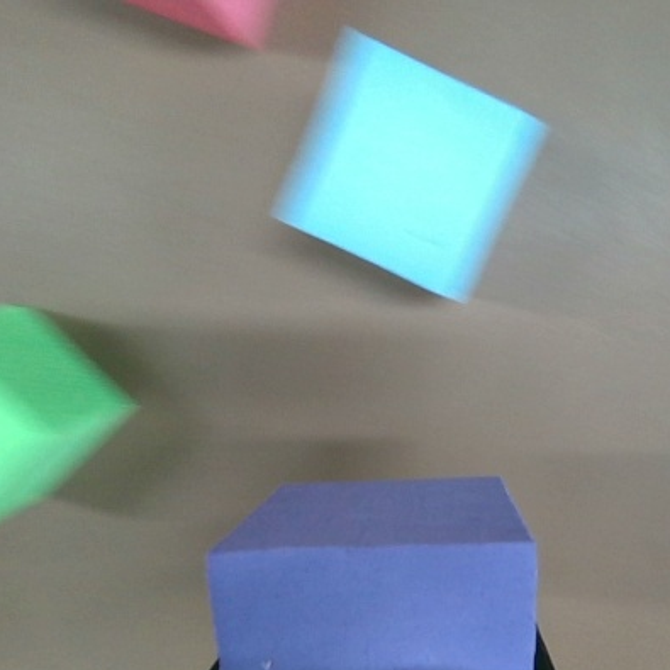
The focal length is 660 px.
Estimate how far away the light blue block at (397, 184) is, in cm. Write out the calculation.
True span ≈ 6.2 cm
Endpoints: (362, 259), (449, 74)
Span in pixels = √((449 − 362)² + (259 − 74)²) = 204 px
Depth = focal length × true span ÷ span in pixels = 660 × 6.2 ÷ 204 = 20.1 cm
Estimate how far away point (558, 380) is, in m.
0.277
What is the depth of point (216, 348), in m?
0.278
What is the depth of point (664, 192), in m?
0.261
